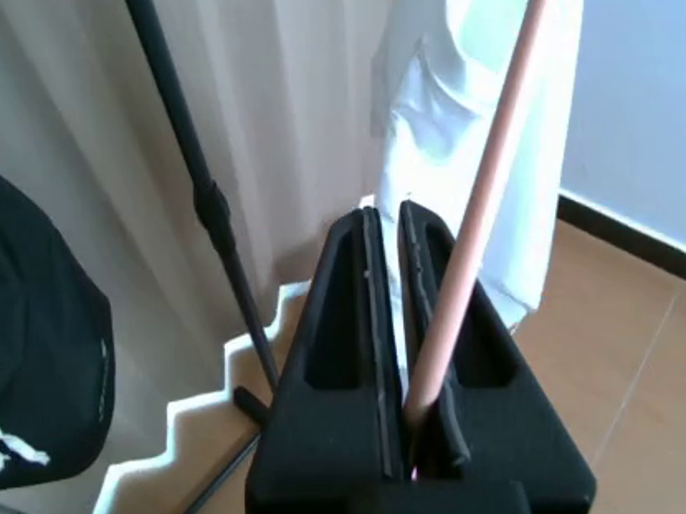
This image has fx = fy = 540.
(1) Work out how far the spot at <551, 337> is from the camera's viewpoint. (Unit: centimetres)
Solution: About 129.5 centimetres.
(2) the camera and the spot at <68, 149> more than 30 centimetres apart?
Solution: Yes.
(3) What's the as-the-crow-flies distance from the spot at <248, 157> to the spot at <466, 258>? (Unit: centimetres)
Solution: About 92.8 centimetres.
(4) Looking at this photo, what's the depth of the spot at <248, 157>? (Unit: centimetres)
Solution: About 98.0 centimetres.
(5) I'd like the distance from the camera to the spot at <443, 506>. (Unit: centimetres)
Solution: About 6.6 centimetres.
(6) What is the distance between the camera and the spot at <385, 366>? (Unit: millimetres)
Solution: About 93 millimetres.
